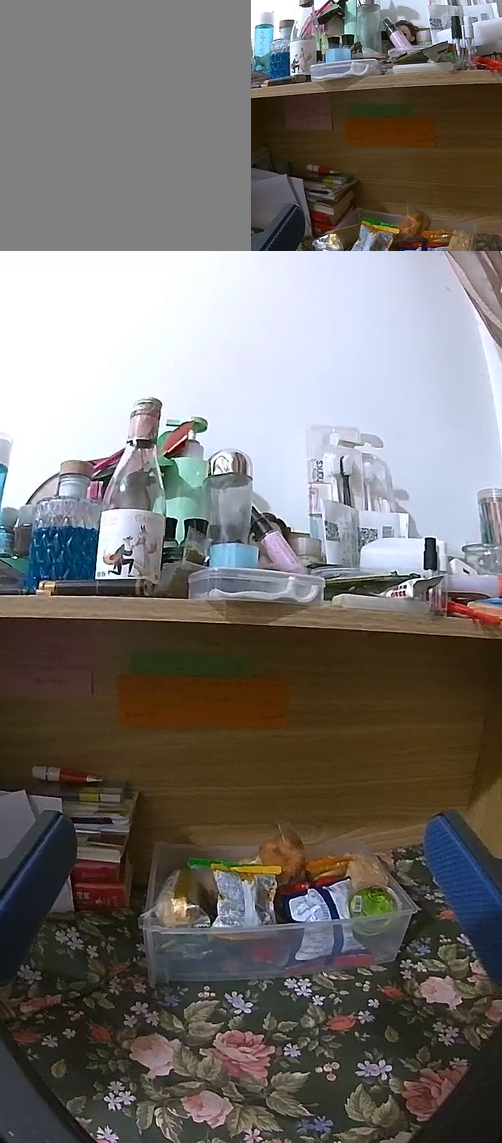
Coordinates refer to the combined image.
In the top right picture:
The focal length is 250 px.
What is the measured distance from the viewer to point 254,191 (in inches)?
19.71

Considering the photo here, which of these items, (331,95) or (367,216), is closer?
(367,216)

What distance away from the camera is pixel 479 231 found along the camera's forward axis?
0.483m

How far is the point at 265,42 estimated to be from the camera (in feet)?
1.565

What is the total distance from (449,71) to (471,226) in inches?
12.24

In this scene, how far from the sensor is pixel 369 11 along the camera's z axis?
15.34 inches

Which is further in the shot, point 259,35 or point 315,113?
point 315,113

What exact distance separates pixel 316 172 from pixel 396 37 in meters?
0.367

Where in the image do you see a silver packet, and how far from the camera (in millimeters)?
[373, 241], 363 millimeters

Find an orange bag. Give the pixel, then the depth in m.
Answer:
(413, 223), 0.397 m

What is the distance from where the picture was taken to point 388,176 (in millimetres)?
545

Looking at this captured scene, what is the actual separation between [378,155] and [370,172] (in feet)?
0.158

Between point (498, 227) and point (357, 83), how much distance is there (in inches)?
16.90

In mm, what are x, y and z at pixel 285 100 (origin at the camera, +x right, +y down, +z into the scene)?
(-234, -66, 612)

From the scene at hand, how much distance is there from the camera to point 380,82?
28.7cm

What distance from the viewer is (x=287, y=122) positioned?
0.622 metres

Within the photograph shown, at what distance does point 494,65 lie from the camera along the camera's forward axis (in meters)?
0.242

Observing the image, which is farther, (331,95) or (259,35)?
(331,95)

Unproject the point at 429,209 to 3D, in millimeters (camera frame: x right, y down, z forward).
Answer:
(114, 185, 524)
